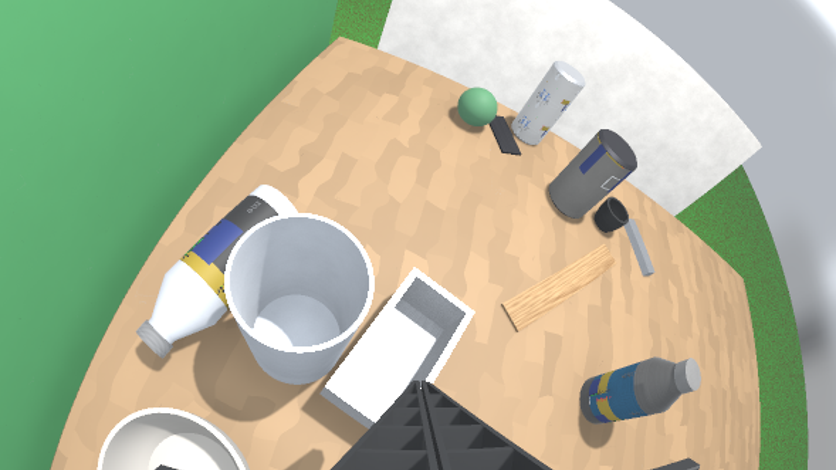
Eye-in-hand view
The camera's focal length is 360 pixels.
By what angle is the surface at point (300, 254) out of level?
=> About 90°.
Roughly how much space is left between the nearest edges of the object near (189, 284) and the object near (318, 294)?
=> About 0.6 inches.
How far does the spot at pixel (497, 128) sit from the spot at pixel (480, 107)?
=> About 2.7 inches.
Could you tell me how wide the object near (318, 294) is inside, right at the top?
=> About 2.9 inches.
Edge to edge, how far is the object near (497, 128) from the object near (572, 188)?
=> About 2.3 inches.
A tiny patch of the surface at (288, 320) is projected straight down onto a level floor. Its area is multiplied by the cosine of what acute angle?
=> About 0°.
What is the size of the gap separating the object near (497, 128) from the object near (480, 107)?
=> About 0.5 inches.
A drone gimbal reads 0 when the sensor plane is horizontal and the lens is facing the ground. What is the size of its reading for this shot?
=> About 37°.
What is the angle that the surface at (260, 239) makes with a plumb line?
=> About 0°.
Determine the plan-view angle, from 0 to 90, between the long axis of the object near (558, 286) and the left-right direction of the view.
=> About 30°.
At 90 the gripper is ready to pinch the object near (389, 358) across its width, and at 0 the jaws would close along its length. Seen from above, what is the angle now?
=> About 58°.
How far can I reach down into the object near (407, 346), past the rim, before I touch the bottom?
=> About 1.9 inches.
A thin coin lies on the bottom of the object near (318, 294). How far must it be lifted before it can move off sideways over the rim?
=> About 4.7 inches.
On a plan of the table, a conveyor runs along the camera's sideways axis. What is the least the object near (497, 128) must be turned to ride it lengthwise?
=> About 78°.
